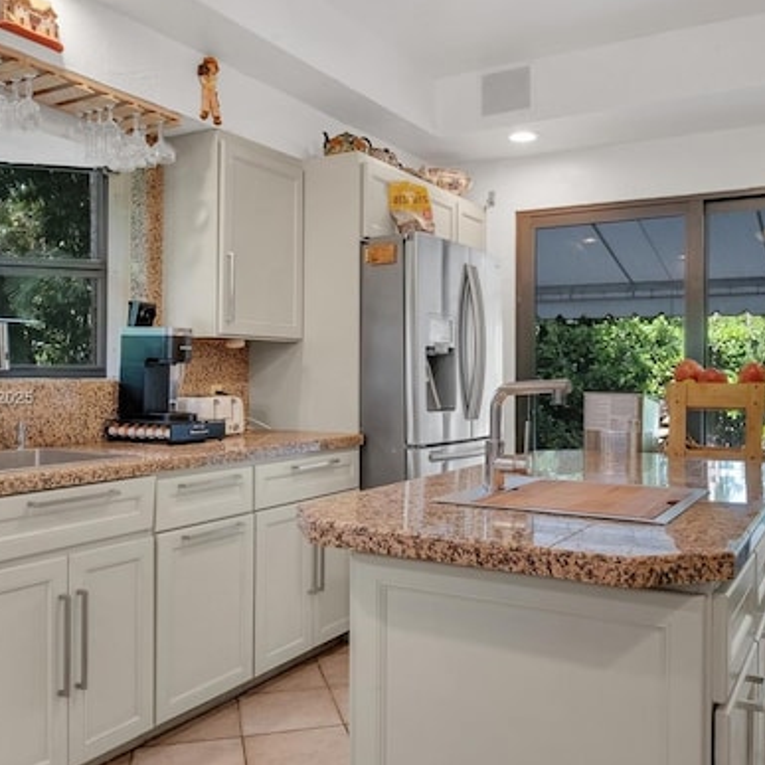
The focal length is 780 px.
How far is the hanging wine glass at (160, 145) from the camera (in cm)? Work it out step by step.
Edge pixels: (163, 124), (162, 165)
Actual size ≈ 14.6 cm
Apparent size = √((163 - 162)² + (165 - 124)²) = 41 px
Depth = focal length · actual size / apparent size = 780 · 14.6 / 41 = 277.8 cm
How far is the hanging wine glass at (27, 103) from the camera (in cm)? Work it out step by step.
Edge pixels: (24, 76), (31, 130)
Actual size ≈ 16.5 cm
Apparent size = √((31 - 24)² + (130 - 76)²) = 54 px
Depth = focal length · actual size / apparent size = 780 · 16.5 / 54 = 238.3 cm
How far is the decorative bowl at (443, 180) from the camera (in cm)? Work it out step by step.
Edge pixels: (416, 170), (470, 189)
Actual size ≈ 31.8 cm
Apparent size = √((470 - 416)² + (189 - 170)²) = 57 px
Depth = focal length · actual size / apparent size = 780 · 31.8 / 57 = 435.2 cm
